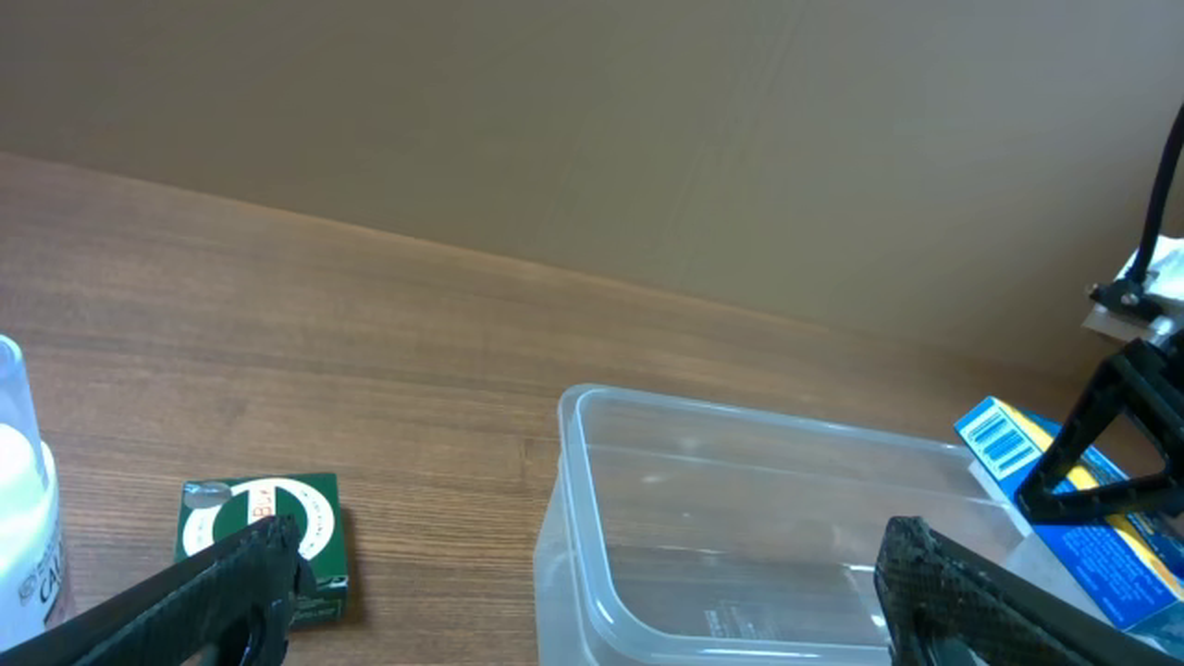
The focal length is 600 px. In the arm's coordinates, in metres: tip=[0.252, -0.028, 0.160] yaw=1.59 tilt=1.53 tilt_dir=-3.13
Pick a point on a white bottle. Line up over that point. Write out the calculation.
White bottle: at (34, 592)
Where the gripper would land: below the image
Offset right in the image ≈ -0.120 m
Offset up in the image ≈ 0.035 m
Image right, in the arm's axes = (cos(yaw), sin(yaw)) = (cos(1.59), sin(1.59)) = (-0.019, 1.000)
Image up, in the arm's axes = (-sin(yaw), cos(yaw)) = (-1.000, -0.019)
Move = offset right * image right + offset up * image up = -0.120 * (-0.019, 1.000) + 0.035 * (-1.000, -0.019) = (-0.033, -0.121) m
New position = tip + move = (0.252, -0.028) + (-0.033, -0.121) = (0.219, -0.149) m
Length of the move = sqrt((-0.033)^2 + (-0.121)^2) = 0.125 m
Lined up before the move (within 0.02 m)? 0.125 >= 0.02, so no
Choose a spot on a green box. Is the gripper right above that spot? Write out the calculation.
Green box: at (224, 502)
Where the gripper would land: below the image
Offset right in the image ≈ -0.118 m
Offset up in the image ≈ 0.121 m
Image right, in the arm's axes = (cos(yaw), sin(yaw)) = (cos(1.59), sin(1.59)) = (-0.019, 1.000)
Image up, in the arm's axes = (-sin(yaw), cos(yaw)) = (-1.000, -0.019)
Move = offset right * image right + offset up * image up = -0.118 * (-0.019, 1.000) + 0.121 * (-1.000, -0.019) = (-0.119, -0.120) m
New position = tip + move = (0.252, -0.028) + (-0.119, -0.120) = (0.133, -0.148) m
Length of the move = sqrt((-0.119)^2 + (-0.120)^2) = 0.169 m
Lined up (within 0.02 m)? 0.169 >= 0.02, so no
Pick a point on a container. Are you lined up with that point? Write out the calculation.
Container: at (722, 509)
Where the gripper would land: below the image
Offset right in the image ≈ 0.122 m
Offset up in the image ≈ 0.183 m
Image right, in the arm's axes = (cos(yaw), sin(yaw)) = (cos(1.59), sin(1.59)) = (-0.019, 1.000)
Image up, in the arm's axes = (-sin(yaw), cos(yaw)) = (-1.000, -0.019)
Move = offset right * image right + offset up * image up = 0.122 * (-0.019, 1.000) + 0.183 * (-1.000, -0.019) = (-0.185, 0.119) m
New position = tip + move = (0.252, -0.028) + (-0.185, 0.119) = (0.067, 0.091) m
Length of the move = sqrt((-0.185)^2 + 0.119^2) = 0.220 m
Lined up (within 0.02 m)? 0.220 >= 0.02, so no
